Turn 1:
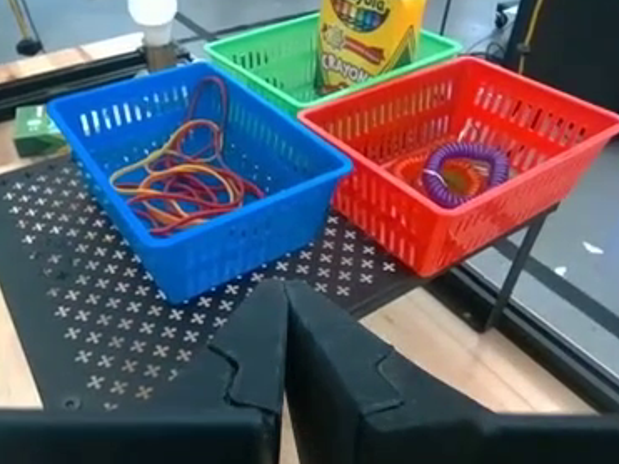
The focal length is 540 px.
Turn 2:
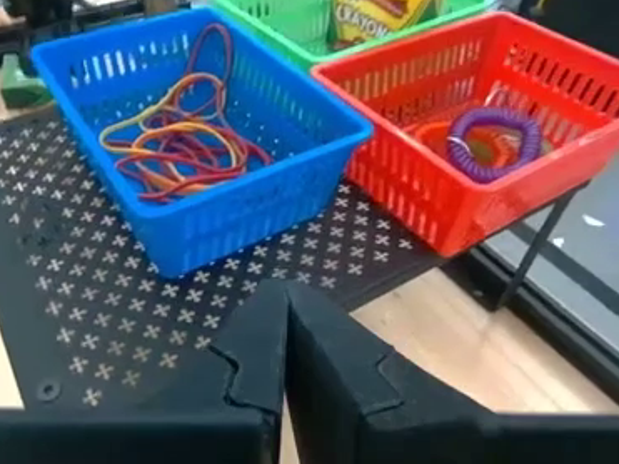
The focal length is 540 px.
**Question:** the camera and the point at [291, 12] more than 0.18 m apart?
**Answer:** yes

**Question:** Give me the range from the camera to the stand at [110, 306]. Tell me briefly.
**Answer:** The stand at [110, 306] sits about 0.227 m away.

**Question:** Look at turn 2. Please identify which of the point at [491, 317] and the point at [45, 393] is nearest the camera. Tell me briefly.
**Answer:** The nearer one is the point at [45, 393].

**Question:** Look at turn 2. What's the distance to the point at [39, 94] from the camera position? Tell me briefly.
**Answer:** It's about 0.541 m away.

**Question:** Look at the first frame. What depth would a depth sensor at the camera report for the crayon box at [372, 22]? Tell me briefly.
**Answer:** The depth is 0.368 m.

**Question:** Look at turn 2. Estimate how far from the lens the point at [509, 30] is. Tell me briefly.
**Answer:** The depth is 0.338 m.

